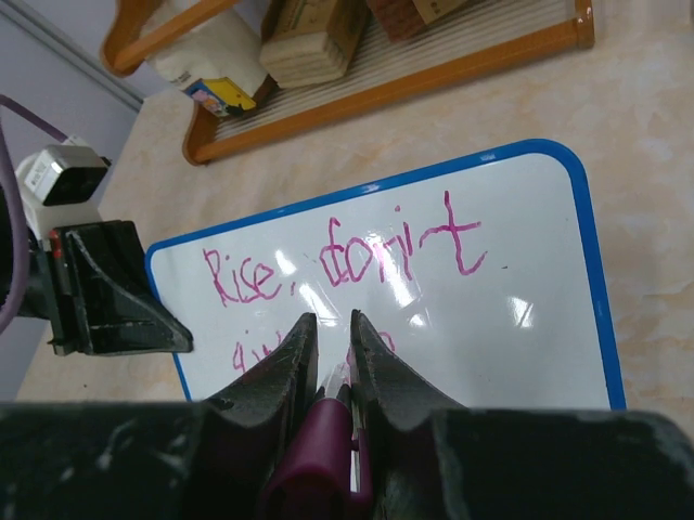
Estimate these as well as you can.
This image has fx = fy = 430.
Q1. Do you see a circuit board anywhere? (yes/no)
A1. no

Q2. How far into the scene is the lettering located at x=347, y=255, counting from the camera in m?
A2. approx. 0.23 m

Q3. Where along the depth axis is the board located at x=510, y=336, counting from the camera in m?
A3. approx. 0.20 m

